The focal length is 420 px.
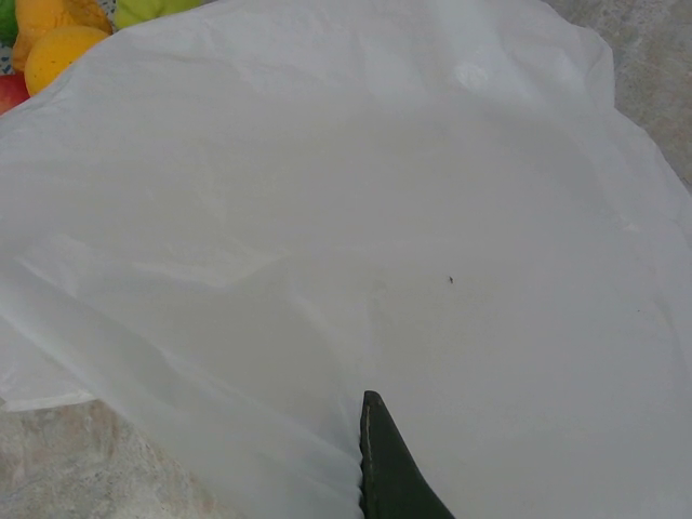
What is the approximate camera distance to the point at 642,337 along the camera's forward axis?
9.93 inches

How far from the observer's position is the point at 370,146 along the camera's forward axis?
10.88 inches

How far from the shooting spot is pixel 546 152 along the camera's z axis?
27.5 centimetres

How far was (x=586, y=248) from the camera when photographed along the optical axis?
263 millimetres

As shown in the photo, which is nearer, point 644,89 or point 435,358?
point 435,358

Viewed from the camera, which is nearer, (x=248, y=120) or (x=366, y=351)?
(x=366, y=351)

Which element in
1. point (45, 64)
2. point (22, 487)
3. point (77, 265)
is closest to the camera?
point (77, 265)

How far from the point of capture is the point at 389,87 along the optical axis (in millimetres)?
280

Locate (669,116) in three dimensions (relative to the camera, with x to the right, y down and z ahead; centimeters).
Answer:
(21.9, -9.9, 28.6)

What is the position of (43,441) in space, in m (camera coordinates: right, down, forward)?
(-0.224, 0.133, 0.306)

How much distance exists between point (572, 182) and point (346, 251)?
15.2cm

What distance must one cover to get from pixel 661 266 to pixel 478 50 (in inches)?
7.05

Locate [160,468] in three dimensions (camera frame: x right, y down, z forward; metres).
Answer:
(-0.130, 0.143, 0.288)

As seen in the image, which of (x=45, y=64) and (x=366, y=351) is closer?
(x=366, y=351)

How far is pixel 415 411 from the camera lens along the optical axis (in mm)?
240

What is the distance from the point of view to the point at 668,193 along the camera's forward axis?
0.263 meters

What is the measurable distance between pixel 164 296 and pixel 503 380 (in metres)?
0.199

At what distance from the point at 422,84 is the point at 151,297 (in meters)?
0.215

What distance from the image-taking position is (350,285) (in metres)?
0.255

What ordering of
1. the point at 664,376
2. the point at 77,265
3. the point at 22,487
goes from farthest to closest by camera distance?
1. the point at 22,487
2. the point at 664,376
3. the point at 77,265

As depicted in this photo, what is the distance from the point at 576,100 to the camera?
0.900ft

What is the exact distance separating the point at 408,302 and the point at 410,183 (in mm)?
77

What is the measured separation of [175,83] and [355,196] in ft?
0.427
